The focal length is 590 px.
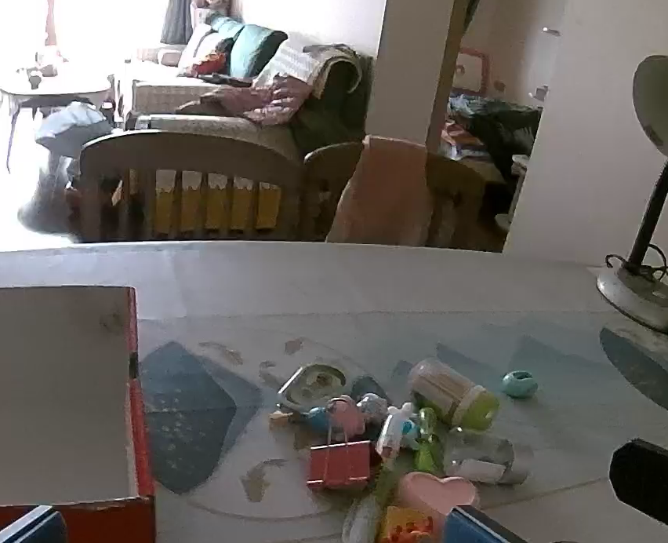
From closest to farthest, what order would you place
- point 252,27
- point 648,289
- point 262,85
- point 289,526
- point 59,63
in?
1. point 289,526
2. point 648,289
3. point 262,85
4. point 252,27
5. point 59,63

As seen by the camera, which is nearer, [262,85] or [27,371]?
[27,371]

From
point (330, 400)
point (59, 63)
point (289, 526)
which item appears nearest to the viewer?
point (289, 526)

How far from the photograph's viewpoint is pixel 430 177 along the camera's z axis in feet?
4.43

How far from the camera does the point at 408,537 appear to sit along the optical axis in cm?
33.7

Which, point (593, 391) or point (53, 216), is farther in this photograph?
point (53, 216)

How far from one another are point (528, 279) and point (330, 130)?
1.42 metres

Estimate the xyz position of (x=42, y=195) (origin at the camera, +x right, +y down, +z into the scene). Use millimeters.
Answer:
(-1506, -446, 2820)

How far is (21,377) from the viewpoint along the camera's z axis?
1.383ft

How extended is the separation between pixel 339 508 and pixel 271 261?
1.306 feet

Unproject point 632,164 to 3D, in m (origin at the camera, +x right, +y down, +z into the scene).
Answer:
(0.655, -0.256, 1.164)

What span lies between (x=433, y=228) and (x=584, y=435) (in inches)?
36.29

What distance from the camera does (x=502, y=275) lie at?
0.85 meters

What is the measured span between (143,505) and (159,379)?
25.7 centimetres

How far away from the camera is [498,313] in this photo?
74.5 cm

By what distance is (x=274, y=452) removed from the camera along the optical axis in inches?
17.58

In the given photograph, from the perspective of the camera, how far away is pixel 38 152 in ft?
10.68

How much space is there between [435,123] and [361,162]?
130.5 centimetres

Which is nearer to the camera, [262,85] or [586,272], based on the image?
[586,272]

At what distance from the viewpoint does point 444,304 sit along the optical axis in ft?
2.41

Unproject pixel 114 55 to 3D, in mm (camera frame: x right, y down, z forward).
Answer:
(-1763, -1889, 4503)

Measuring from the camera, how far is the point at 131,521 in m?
0.25

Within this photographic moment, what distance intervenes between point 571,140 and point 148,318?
1.14 meters
